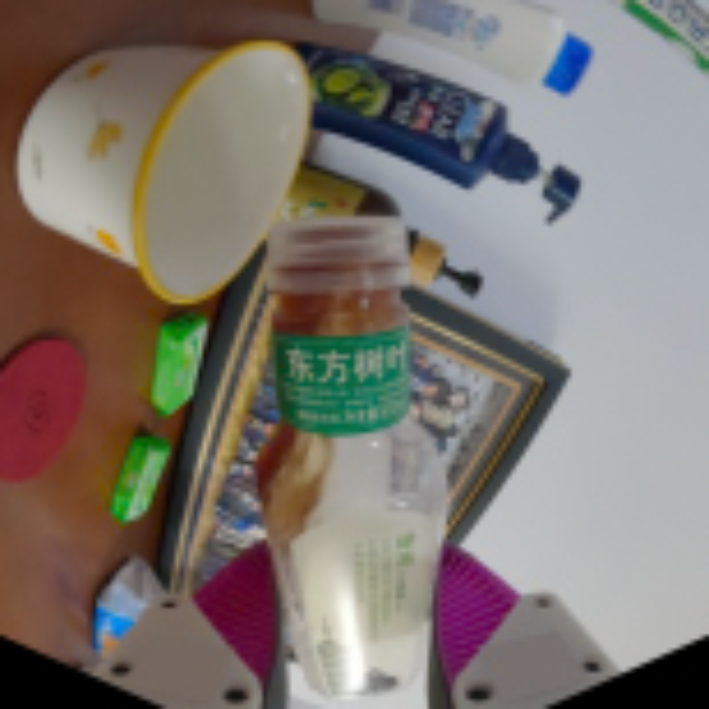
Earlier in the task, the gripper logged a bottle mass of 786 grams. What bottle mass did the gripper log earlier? 786 grams
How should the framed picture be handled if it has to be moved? Hold it by the edges of its frame and set it down gently so the front isn't scratched or cracked.
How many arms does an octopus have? Eight arms
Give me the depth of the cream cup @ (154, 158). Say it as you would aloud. eight centimetres
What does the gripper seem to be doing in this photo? It seems to be grasping or holding a clear plastic bottle above a cluttered table.
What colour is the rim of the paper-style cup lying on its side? The rim of the cup is yellow.
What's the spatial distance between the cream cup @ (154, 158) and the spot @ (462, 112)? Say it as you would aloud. twenty-two centimetres
